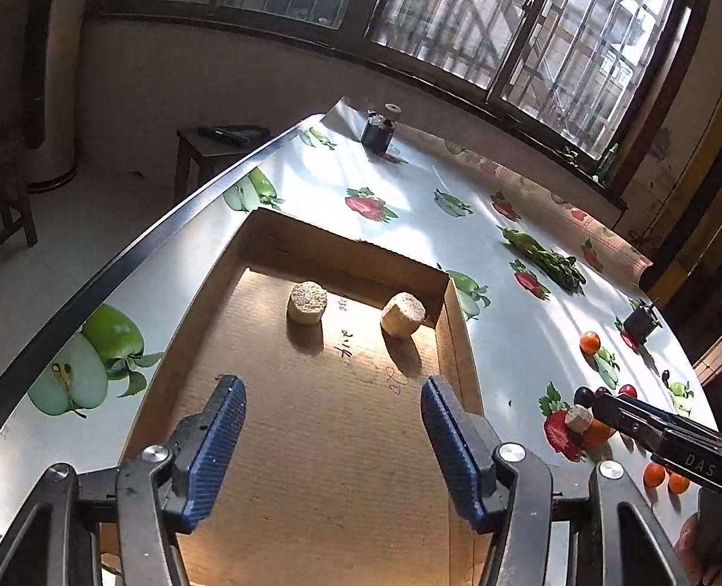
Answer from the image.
### What's the distance from my viewpoint to point (500, 21)?
1057 millimeters.

### Can you tell me which is farther away, point (121, 313) or point (585, 327)?
Point (585, 327).

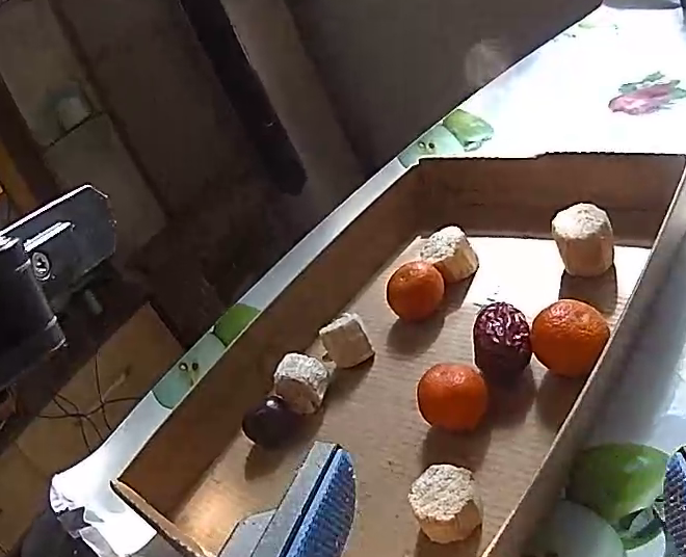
### What's the distance from my viewpoint to point (383, 54)?
1994 millimeters.

### Can you tell me which is farther away, point (66, 4) or point (495, 365)?
Point (66, 4).

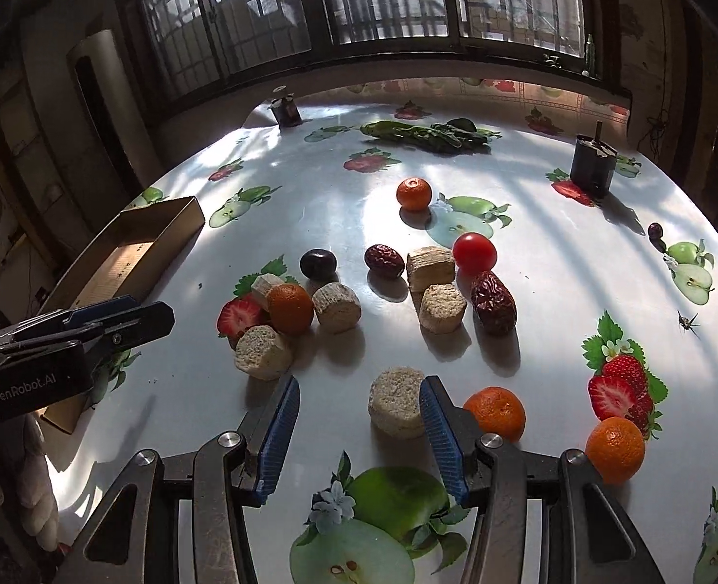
### What's the distance from my viewpoint to point (180, 474)?
58 millimeters.

### Can you tell me which is farther away, point (438, 173) or point (339, 99)?
Point (339, 99).

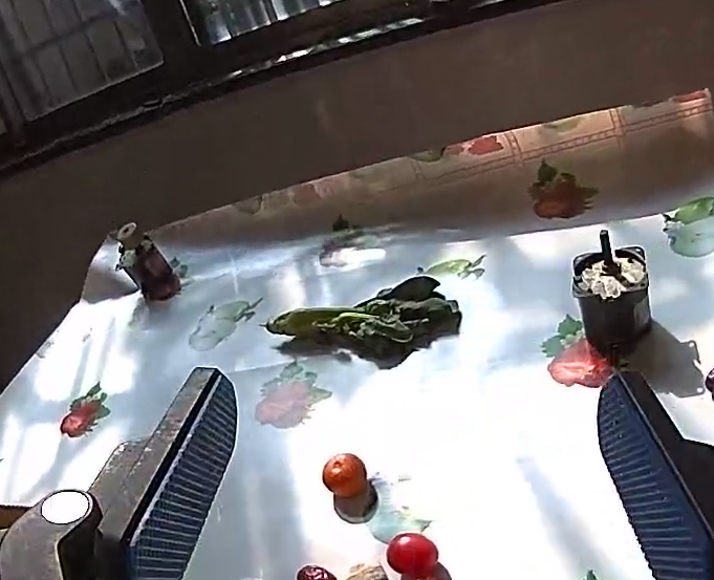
### What's the distance from my viewpoint to point (447, 37)?
1275 millimeters.

### Can you tell me which is farther away, point (20, 185) or point (323, 21)?
Point (20, 185).

